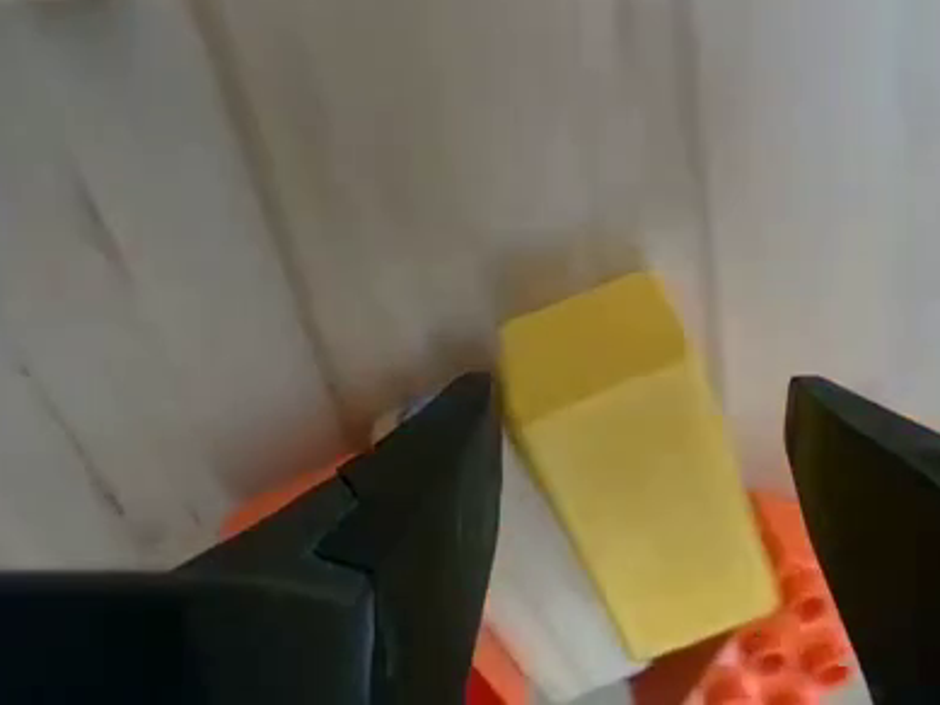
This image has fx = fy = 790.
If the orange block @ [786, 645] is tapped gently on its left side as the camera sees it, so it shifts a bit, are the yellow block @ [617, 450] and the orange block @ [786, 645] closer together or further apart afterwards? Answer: further apart
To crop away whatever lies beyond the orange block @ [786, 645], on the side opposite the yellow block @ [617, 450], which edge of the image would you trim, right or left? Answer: right
